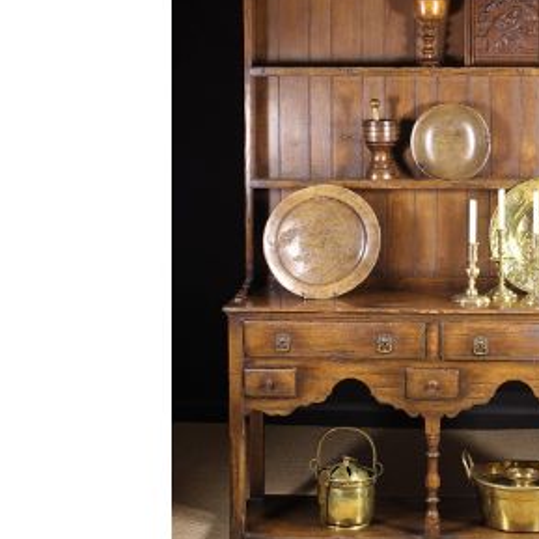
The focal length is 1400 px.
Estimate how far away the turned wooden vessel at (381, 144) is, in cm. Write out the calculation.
Endpoints: (377, 98), (385, 180)
Physical span ≈ 28.8 cm
Span in pixels = √((385 − 377)² + (180 − 98)²) = 82 px
Distance = focal length × physical span / span in pixels = 1400 × 28.8 / 82 = 491.7 cm
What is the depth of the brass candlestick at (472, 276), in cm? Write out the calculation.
Endpoints: (469, 242), (481, 308)
Physical span ≈ 22.1 cm
Span in pixels = √((481 − 469)² + (308 − 242)²) = 67 px
Distance = focal length × physical span / span in pixels = 1400 × 22.1 / 67 = 461.8 cm
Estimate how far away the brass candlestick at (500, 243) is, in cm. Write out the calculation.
Endpoints: (495, 228), (508, 307)
Physical span ≈ 26.3 cm
Span in pixels = √((508 − 495)² + (307 − 228)²) = 80 px
Distance = focal length × physical span / span in pixels = 1400 × 26.3 / 80 = 460.2 cm
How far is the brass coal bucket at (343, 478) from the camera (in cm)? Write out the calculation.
Endpoints: (347, 426), (347, 529)
Physical span ≈ 34.0 cm
Span in pixels = 529 − 426 = 103 px
Distance = focal length × physical span / span in pixels = 1400 × 34.0 / 103 = 462.1 cm
